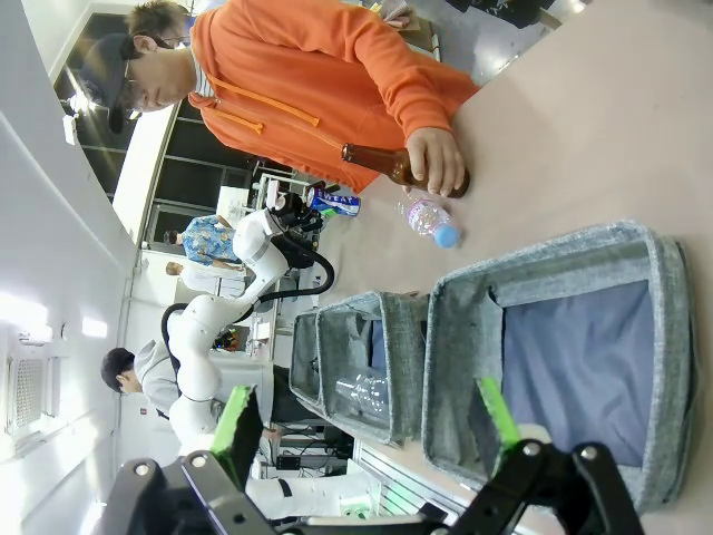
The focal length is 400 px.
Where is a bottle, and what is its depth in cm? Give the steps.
Position in the image: (427, 217)
Edge pixels: (417, 232), (442, 208)
Span in the image = sqrt((442 - 417)^2 + (232 - 208)^2) = 35 px
Real span ≈ 5.3 cm
Depth = focal length * real span / span in the image = 400 * 5.3 / 35 = 60.6 cm
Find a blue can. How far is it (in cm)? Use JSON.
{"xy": [348, 205], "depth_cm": 102.1}
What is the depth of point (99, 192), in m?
3.52
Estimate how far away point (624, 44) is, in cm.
30.8
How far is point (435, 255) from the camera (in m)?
0.64
